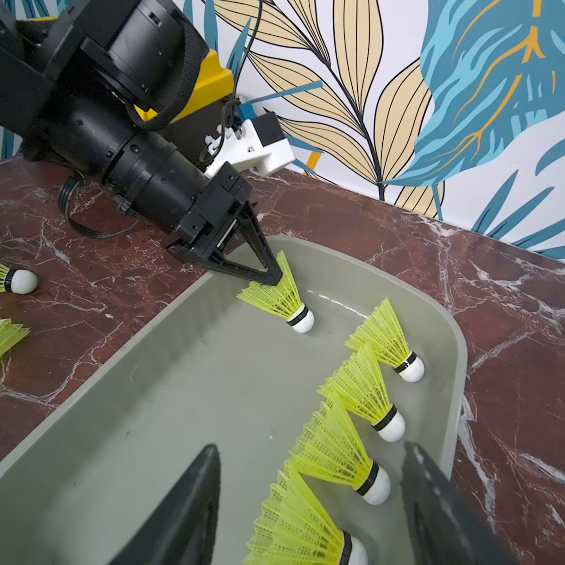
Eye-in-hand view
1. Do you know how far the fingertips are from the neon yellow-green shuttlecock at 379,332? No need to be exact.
Roughly 0.23 m
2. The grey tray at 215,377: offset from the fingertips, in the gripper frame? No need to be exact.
0.10 m left, then 0.13 m down, then 0.18 m forward
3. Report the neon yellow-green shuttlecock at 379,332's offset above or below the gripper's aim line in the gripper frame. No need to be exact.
0.10 m down
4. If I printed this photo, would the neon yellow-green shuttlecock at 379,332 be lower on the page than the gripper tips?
Nope
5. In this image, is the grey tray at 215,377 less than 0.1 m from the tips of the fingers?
Nope
